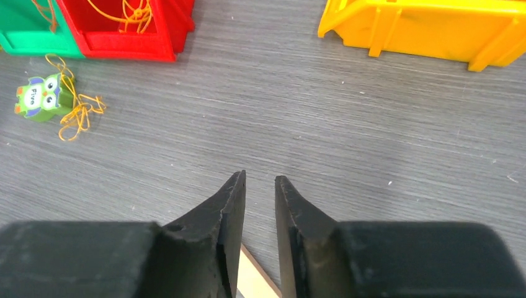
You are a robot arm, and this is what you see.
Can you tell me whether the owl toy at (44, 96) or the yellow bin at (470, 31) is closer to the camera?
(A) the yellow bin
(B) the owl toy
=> (A)
